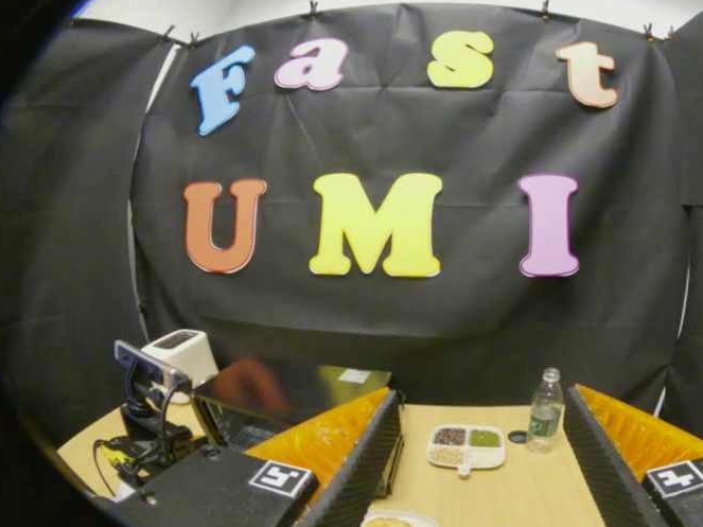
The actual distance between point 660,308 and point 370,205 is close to 35.0 inches.
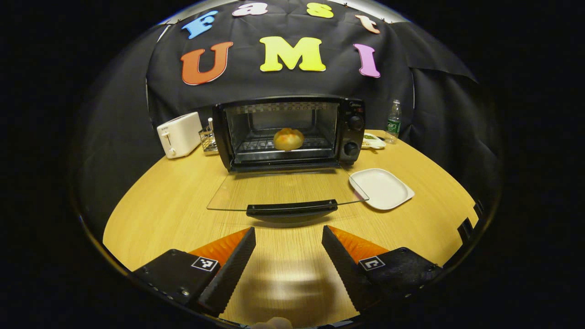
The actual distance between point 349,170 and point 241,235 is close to 11.8 inches.
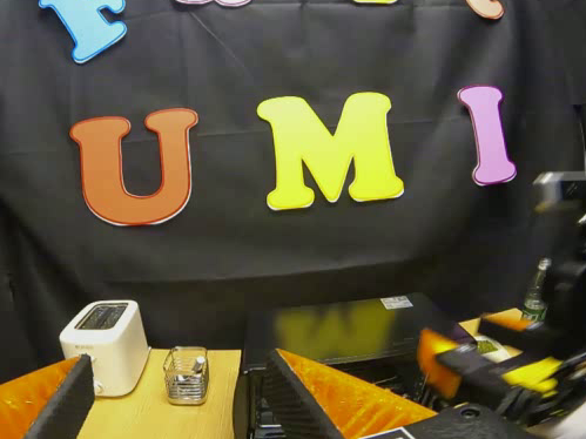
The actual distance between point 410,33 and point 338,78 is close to 11.3 inches.
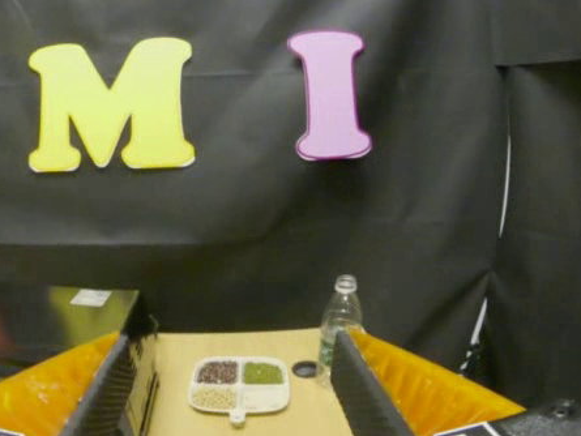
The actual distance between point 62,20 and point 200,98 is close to 14.8 inches.
